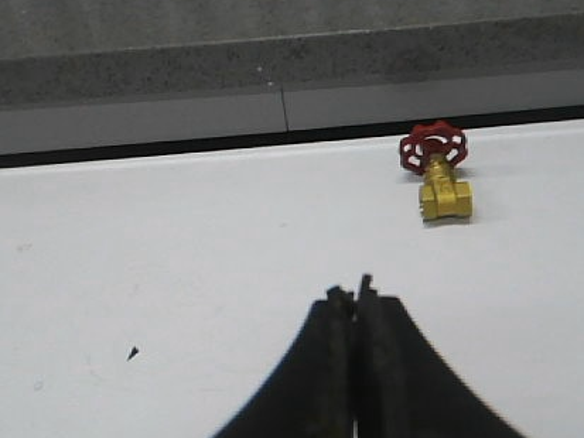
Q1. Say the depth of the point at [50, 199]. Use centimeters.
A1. 56.9 centimeters

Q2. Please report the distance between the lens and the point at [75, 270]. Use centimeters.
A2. 48.9 centimeters

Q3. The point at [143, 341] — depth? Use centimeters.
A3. 42.3 centimeters

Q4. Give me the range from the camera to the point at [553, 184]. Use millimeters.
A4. 497 millimeters

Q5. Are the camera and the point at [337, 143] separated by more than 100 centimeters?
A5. no

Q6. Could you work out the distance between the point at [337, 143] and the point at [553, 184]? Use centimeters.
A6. 18.1 centimeters

